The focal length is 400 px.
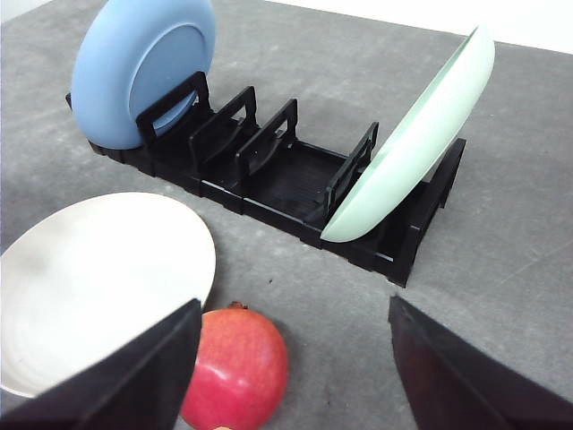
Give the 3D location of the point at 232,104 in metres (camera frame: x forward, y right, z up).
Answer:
(0.420, -0.064, 0.113)

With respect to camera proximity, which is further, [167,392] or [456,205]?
[456,205]

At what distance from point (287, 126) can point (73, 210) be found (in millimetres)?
233

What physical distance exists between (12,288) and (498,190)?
48.3 centimetres

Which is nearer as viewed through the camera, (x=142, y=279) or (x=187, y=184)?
(x=142, y=279)

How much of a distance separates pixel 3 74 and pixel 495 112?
0.735m

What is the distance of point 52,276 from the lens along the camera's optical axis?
381 millimetres

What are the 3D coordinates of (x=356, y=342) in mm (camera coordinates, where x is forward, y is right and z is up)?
(324, 50, -103)

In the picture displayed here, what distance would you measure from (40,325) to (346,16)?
0.652 metres

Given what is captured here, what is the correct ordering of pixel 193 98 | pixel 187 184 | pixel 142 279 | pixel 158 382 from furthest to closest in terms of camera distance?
pixel 193 98 > pixel 187 184 > pixel 142 279 > pixel 158 382

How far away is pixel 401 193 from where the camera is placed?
264 millimetres

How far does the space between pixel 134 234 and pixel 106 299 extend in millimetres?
74

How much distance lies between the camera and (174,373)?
10.1 centimetres

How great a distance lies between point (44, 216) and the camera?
43.5 centimetres

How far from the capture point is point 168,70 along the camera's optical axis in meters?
0.419

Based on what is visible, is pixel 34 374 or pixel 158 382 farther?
pixel 34 374

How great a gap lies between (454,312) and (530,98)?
0.347 meters

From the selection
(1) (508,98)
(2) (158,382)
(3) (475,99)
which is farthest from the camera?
(1) (508,98)

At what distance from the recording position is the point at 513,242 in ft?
1.243

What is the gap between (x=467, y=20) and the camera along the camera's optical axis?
0.637 meters

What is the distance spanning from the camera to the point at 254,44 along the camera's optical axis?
665mm

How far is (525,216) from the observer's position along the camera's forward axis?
0.399 metres

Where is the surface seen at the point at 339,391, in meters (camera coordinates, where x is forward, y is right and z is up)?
(0.300, 0.034, -0.131)
